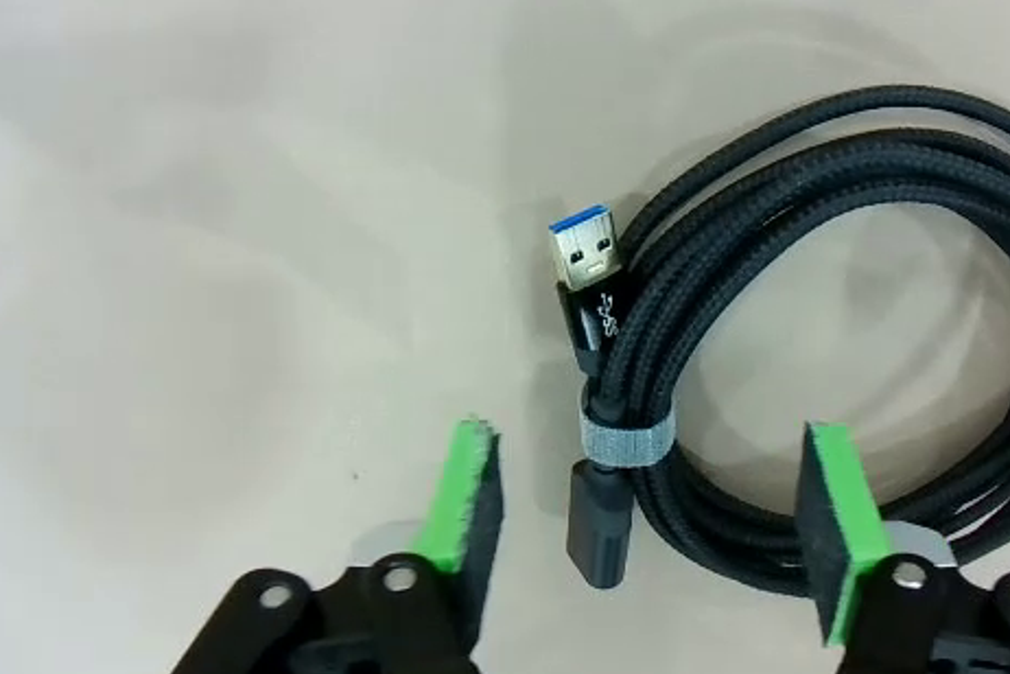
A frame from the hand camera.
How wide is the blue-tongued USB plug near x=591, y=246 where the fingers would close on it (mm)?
13

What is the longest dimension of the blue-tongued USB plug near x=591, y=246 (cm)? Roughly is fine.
3

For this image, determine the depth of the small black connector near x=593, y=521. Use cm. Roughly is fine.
17

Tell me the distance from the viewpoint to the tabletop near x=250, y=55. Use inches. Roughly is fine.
6

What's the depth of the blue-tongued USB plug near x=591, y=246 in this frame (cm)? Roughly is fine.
15

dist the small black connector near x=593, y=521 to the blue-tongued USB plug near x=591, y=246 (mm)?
64

